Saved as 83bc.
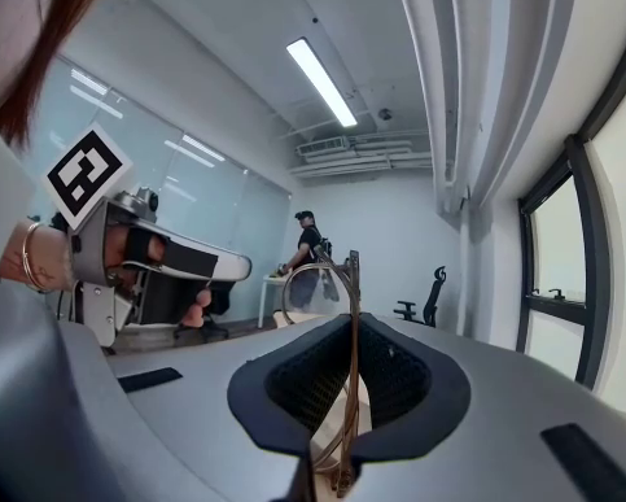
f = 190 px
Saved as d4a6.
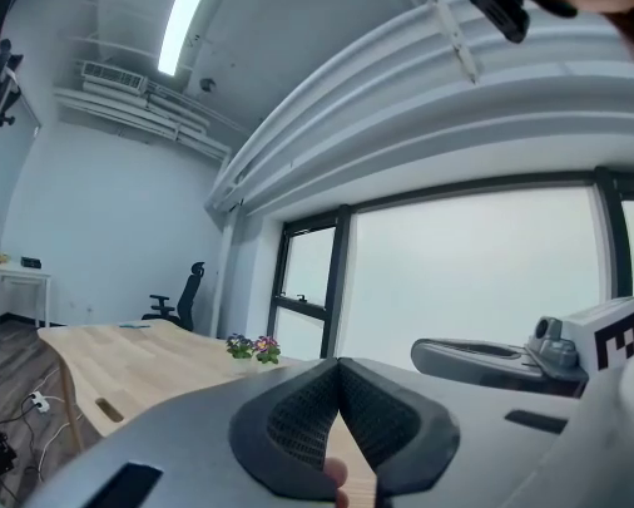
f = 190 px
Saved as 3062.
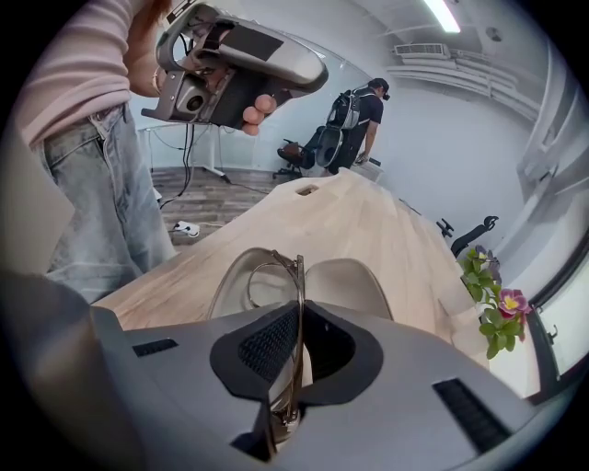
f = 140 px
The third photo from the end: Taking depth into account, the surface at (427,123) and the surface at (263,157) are 9.0 feet apart.
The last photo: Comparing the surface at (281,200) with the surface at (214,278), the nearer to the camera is the surface at (214,278).
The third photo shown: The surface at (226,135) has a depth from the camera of 5.6 feet.
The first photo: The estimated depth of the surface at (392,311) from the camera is 8.7 feet.
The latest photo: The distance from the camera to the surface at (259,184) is 6.2 feet.
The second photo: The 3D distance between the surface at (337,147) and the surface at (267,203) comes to 3.7 feet.
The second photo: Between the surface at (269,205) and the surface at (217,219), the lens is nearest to the surface at (269,205).
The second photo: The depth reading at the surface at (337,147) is 3.9 feet.
